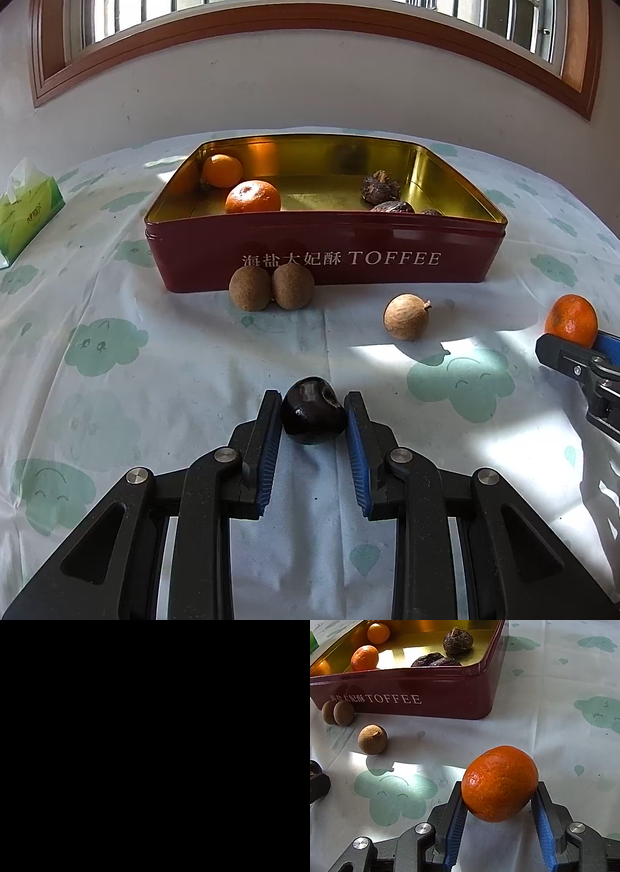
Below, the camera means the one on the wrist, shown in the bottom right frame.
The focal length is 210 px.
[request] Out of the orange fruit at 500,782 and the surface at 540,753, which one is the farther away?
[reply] The surface at 540,753
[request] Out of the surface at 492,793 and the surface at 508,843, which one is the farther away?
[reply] The surface at 508,843
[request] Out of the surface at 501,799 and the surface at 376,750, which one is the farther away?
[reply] The surface at 376,750
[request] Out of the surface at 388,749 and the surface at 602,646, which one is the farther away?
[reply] The surface at 602,646
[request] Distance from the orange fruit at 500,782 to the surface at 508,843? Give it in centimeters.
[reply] 4.8 cm
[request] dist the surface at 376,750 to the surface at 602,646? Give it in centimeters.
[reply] 29.7 cm
